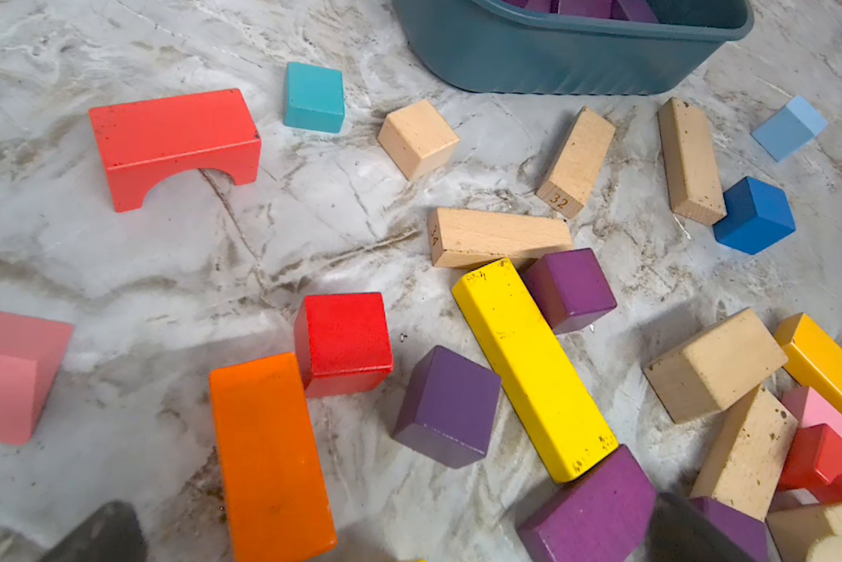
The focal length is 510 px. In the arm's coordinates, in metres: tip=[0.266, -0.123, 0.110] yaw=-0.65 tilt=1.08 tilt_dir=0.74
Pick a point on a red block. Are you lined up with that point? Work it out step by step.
Red block: at (160, 138)
Spot straight below the gripper: (327, 545)
Error right in the picture ≈ -0.074 m
Error up in the picture ≈ 0.124 m
Picture right, in the arm's axes = (cos(yaw), sin(yaw)) = (cos(-0.65), sin(-0.65)) = (0.796, -0.605)
Picture up, in the arm's axes = (-sin(yaw), cos(yaw)) = (0.605, 0.796)
Move = error right × picture right + error up × picture up = -0.074 × (0.796, -0.605) + 0.124 × (0.605, 0.796) = (0.016, 0.143) m
Goal = tip + move = (0.266, -0.123) + (0.016, 0.143) = (0.282, 0.020) m
Distance to move = √(0.016² + 0.143²) = 0.144 m
Lined up (within 0.02 m)? 0.144 ≥ 0.02, so no
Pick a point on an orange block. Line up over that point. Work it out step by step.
Orange block: at (276, 496)
Spot straight below the gripper: (327, 545)
Error right in the picture ≈ -0.016 m
Error up in the picture ≈ 0.011 m
Picture right, in the arm's axes = (cos(yaw), sin(yaw)) = (cos(-0.65), sin(-0.65)) = (0.796, -0.605)
Picture up, in the arm's axes = (-sin(yaw), cos(yaw)) = (0.605, 0.796)
Move = error right × picture right + error up × picture up = -0.016 × (0.796, -0.605) + 0.011 × (0.605, 0.796) = (-0.006, 0.018) m
Goal = tip + move = (0.266, -0.123) + (-0.006, 0.018) = (0.260, -0.105) m
Distance to move = √((-0.006)² + 0.018²) = 0.019 m
Lined up before moving (within 0.02 m)? 0.019 < 0.02, so yes
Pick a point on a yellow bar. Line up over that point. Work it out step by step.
Yellow bar: at (561, 417)
Spot straight below the gripper: (327, 545)
Error right in the picture ≈ 0.098 m
Error up in the picture ≈ 0.045 m
Picture right, in the arm's axes = (cos(yaw), sin(yaw)) = (cos(-0.65), sin(-0.65)) = (0.796, -0.605)
Picture up, in the arm's axes = (-sin(yaw), cos(yaw)) = (0.605, 0.796)
Move = error right × picture right + error up × picture up = 0.098 × (0.796, -0.605) + 0.045 × (0.605, 0.796) = (0.105, -0.023) m
Goal = tip + move = (0.266, -0.123) + (0.105, -0.023) = (0.371, -0.146) m
Distance to move = √(0.105² + (-0.023)²) = 0.107 m
Lined up before moving (within 0.02 m)? 0.107 ≥ 0.02, so no
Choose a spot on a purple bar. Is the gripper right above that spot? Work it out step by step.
Purple bar: at (586, 530)
Spot straight below the gripper: (327, 545)
Error right in the picture ≈ 0.102 m
Error up in the picture ≈ 0.007 m
Picture right, in the arm's axes = (cos(yaw), sin(yaw)) = (cos(-0.65), sin(-0.65)) = (0.796, -0.605)
Picture up, in the arm's axes = (-sin(yaw), cos(yaw)) = (0.605, 0.796)
Move = error right × picture right + error up × picture up = 0.102 × (0.796, -0.605) + 0.007 × (0.605, 0.796) = (0.085, -0.056) m
Goal = tip + move = (0.266, -0.123) + (0.085, -0.056) = (0.351, -0.179) m
Distance to move = √(0.085² + (-0.056)²) = 0.102 m
Lined up (within 0.02 m)? 0.102 ≥ 0.02, so no
